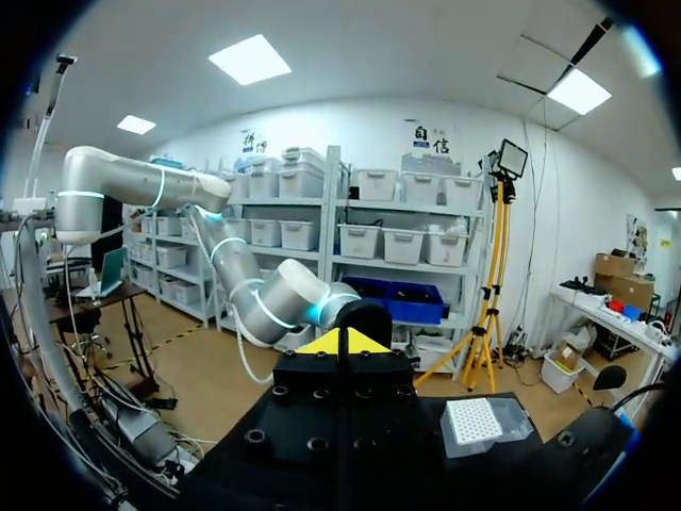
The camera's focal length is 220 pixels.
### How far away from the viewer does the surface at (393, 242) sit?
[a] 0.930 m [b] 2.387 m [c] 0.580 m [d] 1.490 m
[d] 1.490 m

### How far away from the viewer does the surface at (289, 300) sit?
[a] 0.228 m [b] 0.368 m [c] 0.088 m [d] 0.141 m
[b] 0.368 m

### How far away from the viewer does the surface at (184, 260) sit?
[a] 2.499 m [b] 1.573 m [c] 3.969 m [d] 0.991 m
[a] 2.499 m

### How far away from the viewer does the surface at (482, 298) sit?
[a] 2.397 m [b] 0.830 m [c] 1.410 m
[c] 1.410 m

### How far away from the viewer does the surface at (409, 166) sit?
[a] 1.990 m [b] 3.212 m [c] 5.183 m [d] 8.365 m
[a] 1.990 m

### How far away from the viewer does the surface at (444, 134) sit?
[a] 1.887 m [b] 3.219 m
[a] 1.887 m

